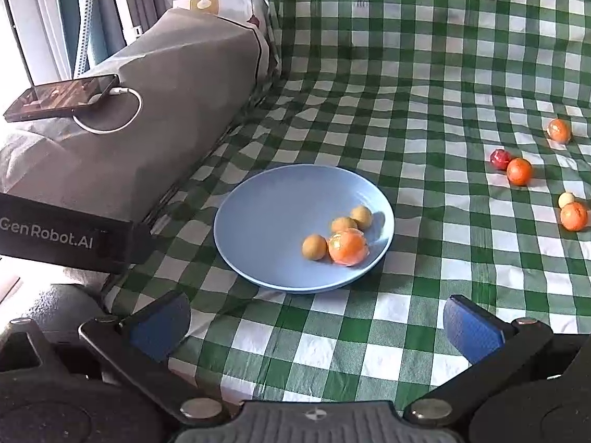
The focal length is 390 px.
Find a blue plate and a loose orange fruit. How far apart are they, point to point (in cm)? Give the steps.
Blue plate: pixel (263, 200), depth ≈ 46.5 cm
Loose orange fruit: pixel (573, 216), depth ≈ 40.1 cm
Gap in the image plane ≈ 37.6 cm
Depth gap = 46.5 - 40.1 = 6.4 cm
Total distance = √(gap in the image plane² + depth gap²) = √(37.6² + 6.4²) = 38.1 cm
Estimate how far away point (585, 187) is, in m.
0.462
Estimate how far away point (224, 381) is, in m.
0.317
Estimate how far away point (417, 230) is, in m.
0.433
